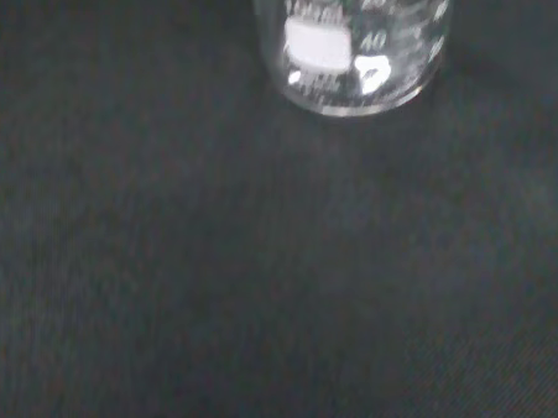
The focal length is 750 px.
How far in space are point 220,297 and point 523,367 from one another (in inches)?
2.57

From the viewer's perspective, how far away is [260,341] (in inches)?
6.38

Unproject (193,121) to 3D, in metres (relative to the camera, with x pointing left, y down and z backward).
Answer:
(0.023, -0.024, -0.204)

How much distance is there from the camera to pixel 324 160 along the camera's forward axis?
193 mm

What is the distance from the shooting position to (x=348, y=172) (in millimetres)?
190

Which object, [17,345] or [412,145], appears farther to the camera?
[412,145]

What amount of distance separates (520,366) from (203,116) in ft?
0.337

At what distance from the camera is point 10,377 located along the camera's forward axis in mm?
161

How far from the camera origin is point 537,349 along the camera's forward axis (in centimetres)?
15.8

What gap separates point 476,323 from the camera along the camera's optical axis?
0.162 meters

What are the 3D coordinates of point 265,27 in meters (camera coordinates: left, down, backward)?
(0.004, -0.046, -0.194)

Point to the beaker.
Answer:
[361,24]

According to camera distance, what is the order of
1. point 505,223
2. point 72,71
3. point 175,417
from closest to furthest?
1. point 175,417
2. point 505,223
3. point 72,71

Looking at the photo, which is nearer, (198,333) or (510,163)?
(198,333)

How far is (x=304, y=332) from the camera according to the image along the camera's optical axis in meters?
0.163

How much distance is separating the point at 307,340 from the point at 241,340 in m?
0.014

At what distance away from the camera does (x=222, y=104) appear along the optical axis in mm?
207

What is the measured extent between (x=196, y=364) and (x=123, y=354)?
0.016 metres
